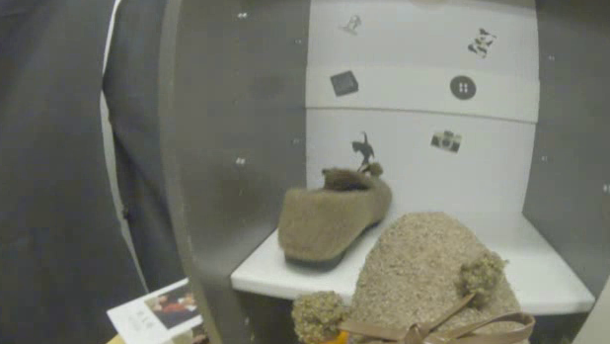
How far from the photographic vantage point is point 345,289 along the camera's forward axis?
27.4 centimetres

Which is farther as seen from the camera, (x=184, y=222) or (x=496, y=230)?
(x=496, y=230)

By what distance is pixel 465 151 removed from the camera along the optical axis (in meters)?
0.444

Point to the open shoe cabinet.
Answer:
(231, 95)

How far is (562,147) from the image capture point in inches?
12.41

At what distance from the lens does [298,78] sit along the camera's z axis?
464 mm

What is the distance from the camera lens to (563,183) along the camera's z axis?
306 mm

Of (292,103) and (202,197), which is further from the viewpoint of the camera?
(292,103)

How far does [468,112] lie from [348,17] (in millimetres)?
248

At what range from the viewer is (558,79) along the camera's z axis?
12.51 inches

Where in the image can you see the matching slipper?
(332, 215)

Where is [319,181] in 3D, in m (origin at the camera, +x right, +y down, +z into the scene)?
(0.023, 0.017, 0.523)

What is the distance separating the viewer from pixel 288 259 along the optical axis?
33.6 centimetres

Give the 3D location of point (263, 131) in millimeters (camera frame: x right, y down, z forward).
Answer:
(-50, -54, 376)

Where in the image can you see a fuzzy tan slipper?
[433,293]

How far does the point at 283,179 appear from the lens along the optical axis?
437 millimetres

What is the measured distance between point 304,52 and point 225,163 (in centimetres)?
26.9

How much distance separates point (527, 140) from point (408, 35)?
259mm

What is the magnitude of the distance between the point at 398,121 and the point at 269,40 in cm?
22.9

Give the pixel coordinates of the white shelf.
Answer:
(542,273)
